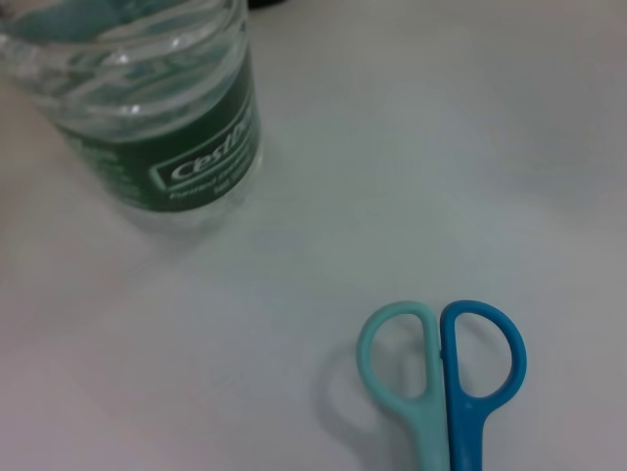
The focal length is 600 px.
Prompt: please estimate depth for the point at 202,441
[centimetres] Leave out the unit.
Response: 20.2

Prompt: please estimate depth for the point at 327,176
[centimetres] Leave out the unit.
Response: 22.9

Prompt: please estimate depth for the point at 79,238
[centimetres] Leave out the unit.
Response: 22.2

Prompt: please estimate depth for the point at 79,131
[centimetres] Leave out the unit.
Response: 14.7

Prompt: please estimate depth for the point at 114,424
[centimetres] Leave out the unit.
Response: 20.4

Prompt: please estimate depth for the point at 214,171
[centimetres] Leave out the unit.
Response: 18.0

